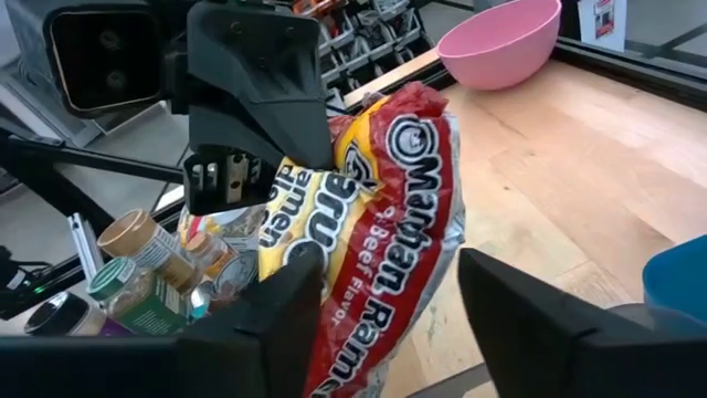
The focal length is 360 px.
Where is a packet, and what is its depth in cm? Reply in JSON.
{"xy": [379, 210], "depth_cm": 10.6}
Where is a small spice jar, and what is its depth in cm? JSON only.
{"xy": [144, 303], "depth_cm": 34.3}
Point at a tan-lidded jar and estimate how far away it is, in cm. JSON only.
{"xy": [134, 238], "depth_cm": 39.6}
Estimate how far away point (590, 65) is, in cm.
41.0
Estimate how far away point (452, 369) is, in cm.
24.0
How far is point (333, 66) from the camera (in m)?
2.058
